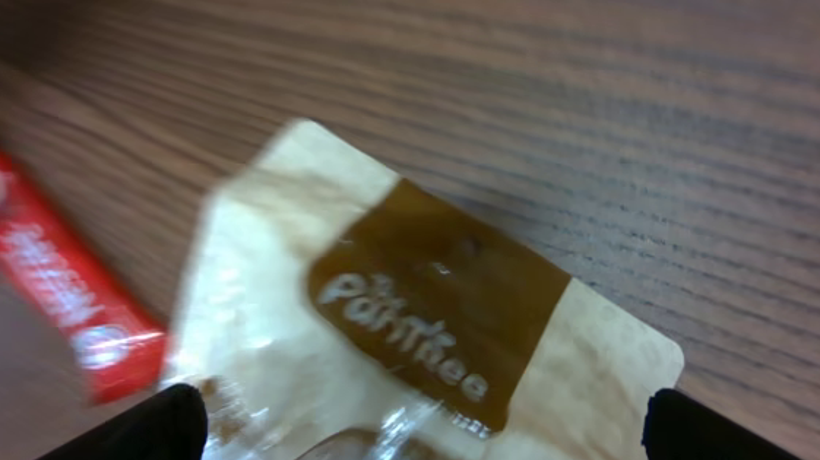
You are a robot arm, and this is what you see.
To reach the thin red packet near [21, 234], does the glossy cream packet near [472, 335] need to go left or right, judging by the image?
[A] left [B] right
[A]

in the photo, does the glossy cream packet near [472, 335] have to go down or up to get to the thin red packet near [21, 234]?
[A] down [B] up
[B]

